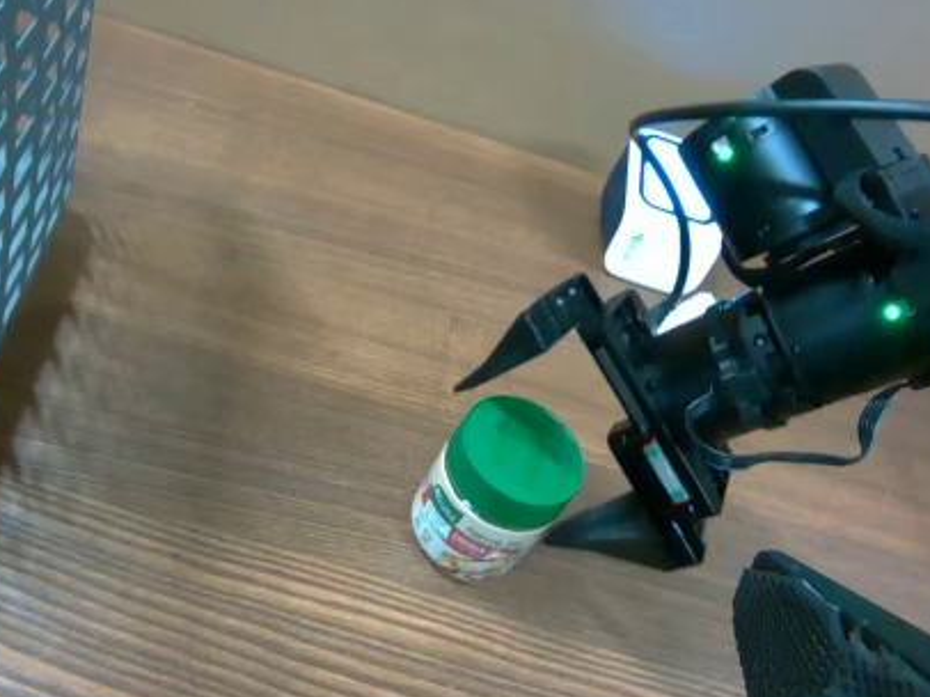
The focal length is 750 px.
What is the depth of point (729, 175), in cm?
30.0
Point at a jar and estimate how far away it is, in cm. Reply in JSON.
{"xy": [498, 489], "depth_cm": 35.0}
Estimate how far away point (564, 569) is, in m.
0.429
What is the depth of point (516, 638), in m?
0.391
